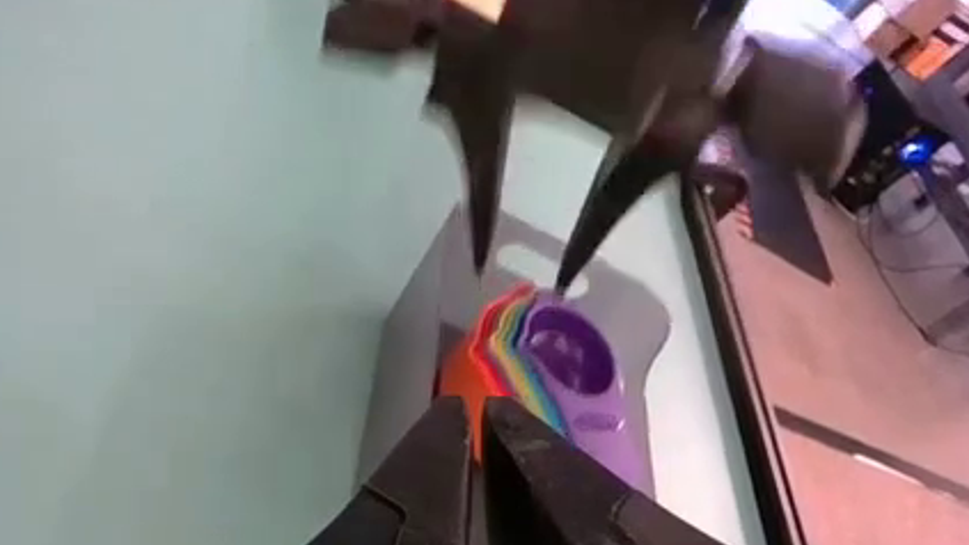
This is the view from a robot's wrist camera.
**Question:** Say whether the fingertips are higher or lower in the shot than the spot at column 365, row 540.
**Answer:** Higher.

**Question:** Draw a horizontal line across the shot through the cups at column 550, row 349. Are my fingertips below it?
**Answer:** Yes.

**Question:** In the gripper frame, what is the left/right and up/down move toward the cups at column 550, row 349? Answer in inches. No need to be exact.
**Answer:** Right by 2 in / down by 3 in.

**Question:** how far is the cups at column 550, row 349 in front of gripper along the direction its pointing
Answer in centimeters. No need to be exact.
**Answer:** About 22 cm.

